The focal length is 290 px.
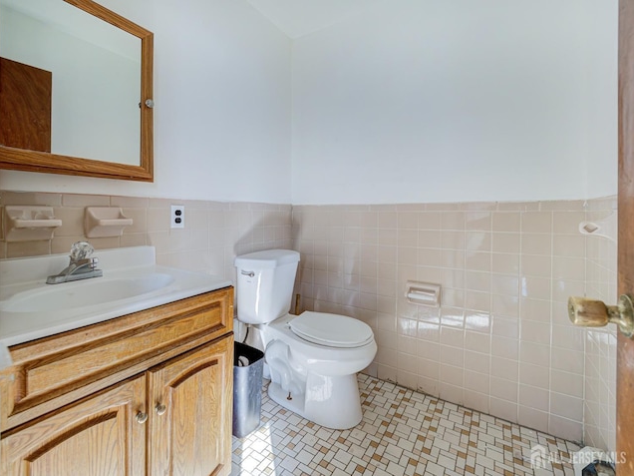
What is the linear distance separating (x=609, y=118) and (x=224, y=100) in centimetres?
175

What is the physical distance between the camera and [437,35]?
5.38ft

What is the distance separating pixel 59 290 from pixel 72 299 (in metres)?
0.05

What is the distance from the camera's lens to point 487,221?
1.52 meters

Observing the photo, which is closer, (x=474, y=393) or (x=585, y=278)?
(x=585, y=278)

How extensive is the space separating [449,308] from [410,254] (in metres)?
0.37

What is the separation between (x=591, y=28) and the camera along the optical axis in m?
1.28

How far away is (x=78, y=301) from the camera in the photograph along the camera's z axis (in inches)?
38.3

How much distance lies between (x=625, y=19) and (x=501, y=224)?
119cm

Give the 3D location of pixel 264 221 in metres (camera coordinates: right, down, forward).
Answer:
(-0.35, -0.11, 1.93)

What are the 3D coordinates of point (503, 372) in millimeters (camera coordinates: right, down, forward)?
(977, 704, 1512)

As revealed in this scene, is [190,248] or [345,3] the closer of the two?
[190,248]

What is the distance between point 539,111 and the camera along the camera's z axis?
141 cm

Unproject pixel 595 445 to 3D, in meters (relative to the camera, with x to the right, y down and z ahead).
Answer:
(1.17, 0.87, 1.21)

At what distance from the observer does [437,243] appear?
1.66 meters

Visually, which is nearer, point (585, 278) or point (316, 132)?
point (585, 278)

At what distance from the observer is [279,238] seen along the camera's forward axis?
2065 mm

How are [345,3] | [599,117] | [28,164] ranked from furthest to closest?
[345,3] > [599,117] > [28,164]

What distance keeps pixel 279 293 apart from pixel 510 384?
1.31 meters

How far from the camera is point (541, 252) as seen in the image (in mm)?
1415

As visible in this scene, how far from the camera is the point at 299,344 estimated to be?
4.71ft

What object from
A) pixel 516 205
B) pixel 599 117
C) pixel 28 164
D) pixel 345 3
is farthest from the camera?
pixel 345 3

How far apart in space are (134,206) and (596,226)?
6.35 ft
